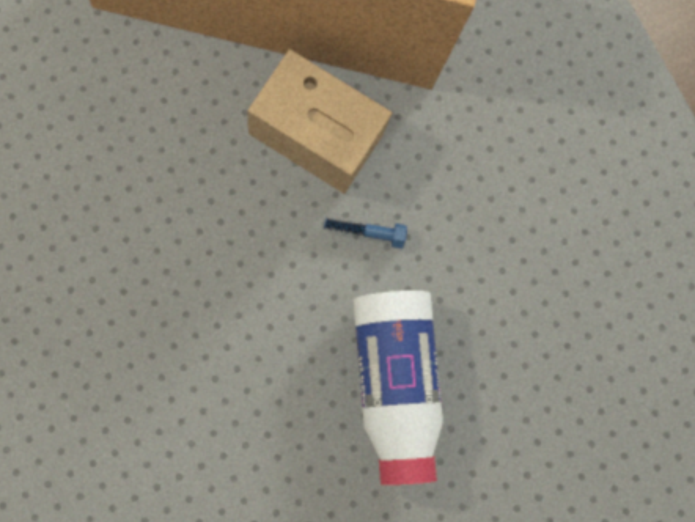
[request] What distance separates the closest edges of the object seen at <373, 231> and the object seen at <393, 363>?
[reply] ~29 mm
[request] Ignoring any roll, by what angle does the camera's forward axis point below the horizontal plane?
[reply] ~79 degrees
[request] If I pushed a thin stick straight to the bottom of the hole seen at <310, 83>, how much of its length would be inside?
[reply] ~11 mm
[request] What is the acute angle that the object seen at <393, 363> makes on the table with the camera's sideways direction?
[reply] ~85 degrees
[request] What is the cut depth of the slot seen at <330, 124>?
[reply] ~4 mm
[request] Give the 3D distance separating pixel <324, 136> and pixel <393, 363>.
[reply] ~128 mm
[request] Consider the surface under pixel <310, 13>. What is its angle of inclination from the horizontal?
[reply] ~90 degrees
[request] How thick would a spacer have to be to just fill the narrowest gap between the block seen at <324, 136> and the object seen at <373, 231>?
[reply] ~15 mm
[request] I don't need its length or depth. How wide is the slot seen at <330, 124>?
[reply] ~8 mm
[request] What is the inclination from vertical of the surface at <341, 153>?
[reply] ~90 degrees
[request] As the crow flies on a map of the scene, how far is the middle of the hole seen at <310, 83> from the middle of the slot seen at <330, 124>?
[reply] ~26 mm
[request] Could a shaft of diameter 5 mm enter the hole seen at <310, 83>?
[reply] yes
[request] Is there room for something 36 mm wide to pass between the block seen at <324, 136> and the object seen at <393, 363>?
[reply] yes
